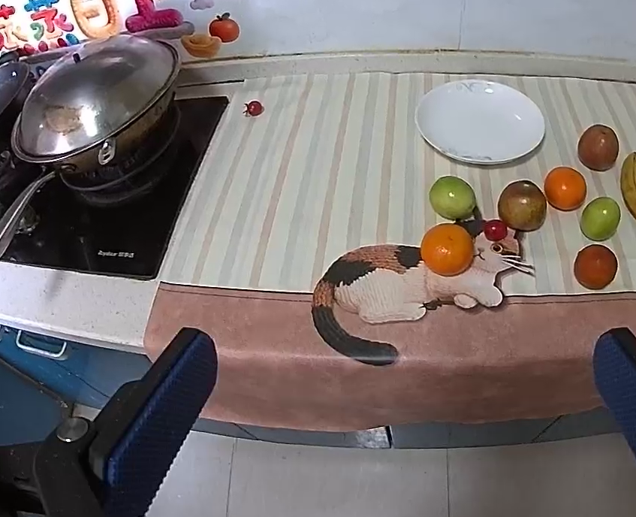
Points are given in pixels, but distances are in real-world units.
**Measure how far the point at x=103, y=243 and the point at x=43, y=176 are from each other.**
144 millimeters

**From the camera, how far is the point at x=66, y=51?**
854 millimeters

**Is the point at x=156, y=334 nearer than 200 millimeters to the camera or not?**
no

**What is the distance between the camera and the point at x=103, y=243?**
674 millimeters

**Based on this photo, what's the distance between the point at x=525, y=77 and the point at x=66, y=51?**
988 millimeters

